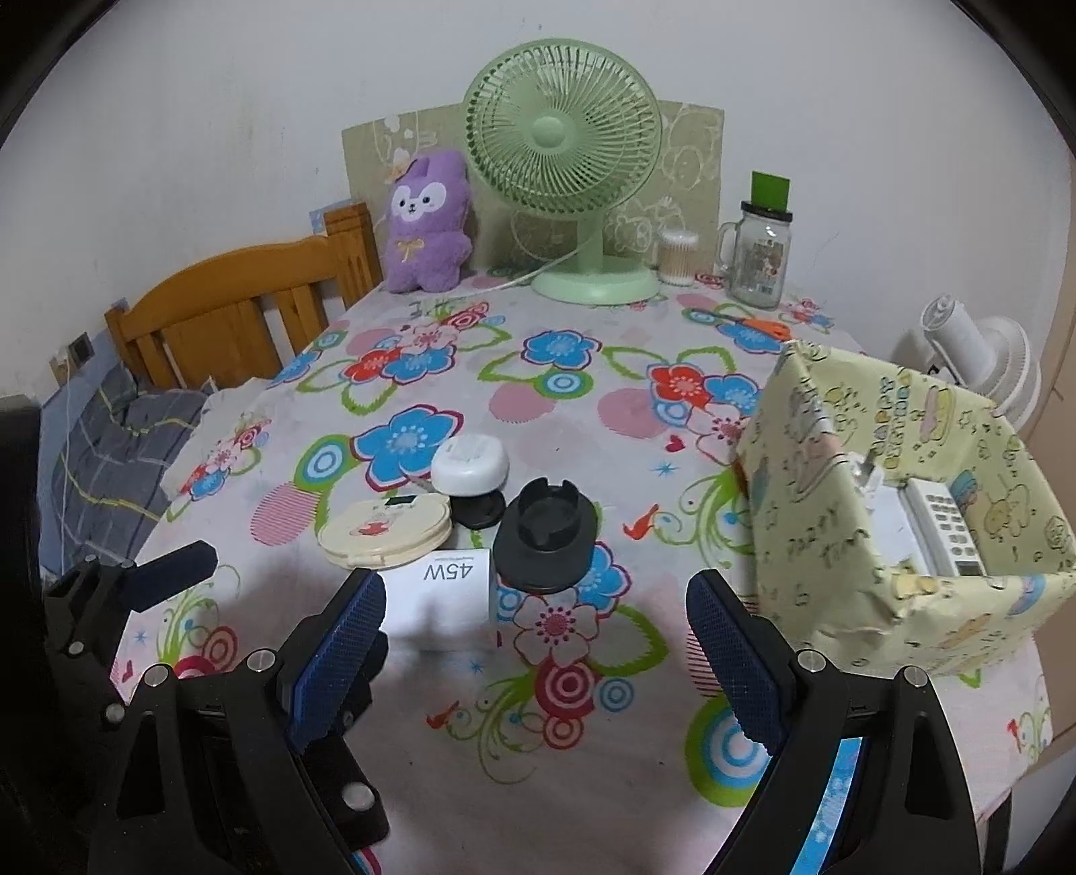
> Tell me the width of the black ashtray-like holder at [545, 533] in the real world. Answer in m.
About 0.054 meters across.
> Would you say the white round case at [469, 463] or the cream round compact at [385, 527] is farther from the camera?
The more distant is the white round case.
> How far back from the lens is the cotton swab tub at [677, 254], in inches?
About 19.7 inches from the camera.
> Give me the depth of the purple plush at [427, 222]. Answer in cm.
The depth is 48.7 centimeters.
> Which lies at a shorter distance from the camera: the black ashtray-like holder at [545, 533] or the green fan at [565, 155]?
Closer: the black ashtray-like holder
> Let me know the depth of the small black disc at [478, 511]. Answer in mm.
That's 238 millimeters.
